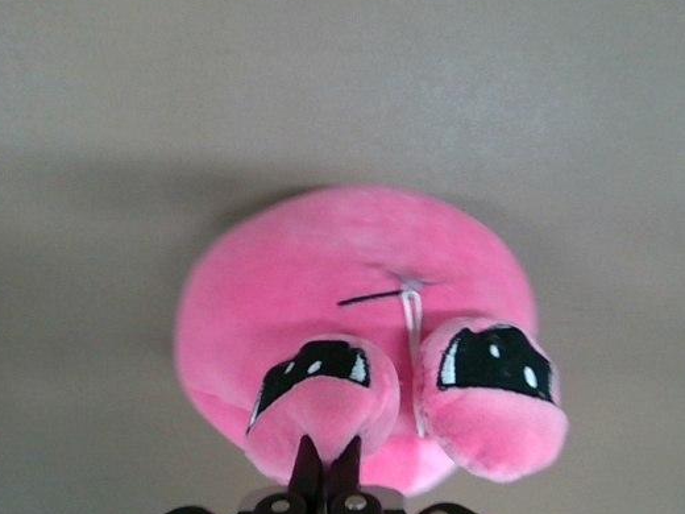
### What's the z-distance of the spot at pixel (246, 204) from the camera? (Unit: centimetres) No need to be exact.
roughly 32 cm

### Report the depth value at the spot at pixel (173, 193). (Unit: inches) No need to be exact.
roughly 13 in

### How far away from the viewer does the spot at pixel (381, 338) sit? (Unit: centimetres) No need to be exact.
roughly 23 cm

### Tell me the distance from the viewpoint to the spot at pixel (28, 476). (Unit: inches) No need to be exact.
roughly 14 in

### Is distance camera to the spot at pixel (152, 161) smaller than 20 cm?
no

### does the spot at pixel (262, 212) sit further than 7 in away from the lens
yes

